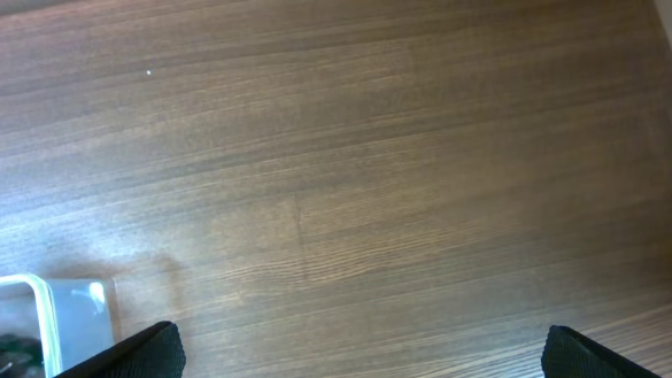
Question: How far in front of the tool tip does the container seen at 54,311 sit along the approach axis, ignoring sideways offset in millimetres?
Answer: 165 millimeters.

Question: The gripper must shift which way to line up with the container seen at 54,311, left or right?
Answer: Left.

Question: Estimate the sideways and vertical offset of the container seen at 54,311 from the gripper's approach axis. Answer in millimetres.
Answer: 255 millimeters to the left, 134 millimeters down.

